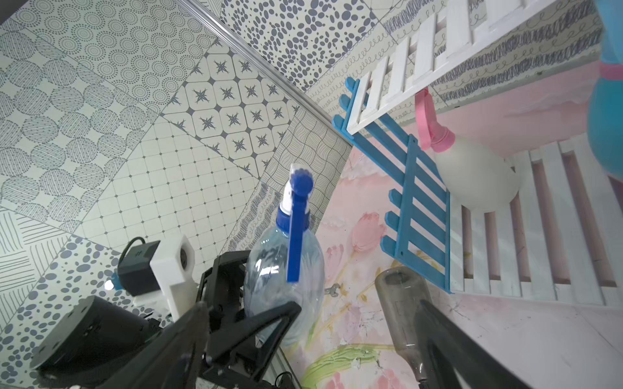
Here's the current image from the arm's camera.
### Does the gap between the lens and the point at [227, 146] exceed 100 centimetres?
No.

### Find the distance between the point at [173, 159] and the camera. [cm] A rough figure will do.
64 centimetres.

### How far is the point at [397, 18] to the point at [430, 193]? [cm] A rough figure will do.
34 centimetres.

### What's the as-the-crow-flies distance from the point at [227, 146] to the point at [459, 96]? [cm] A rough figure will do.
67 centimetres.

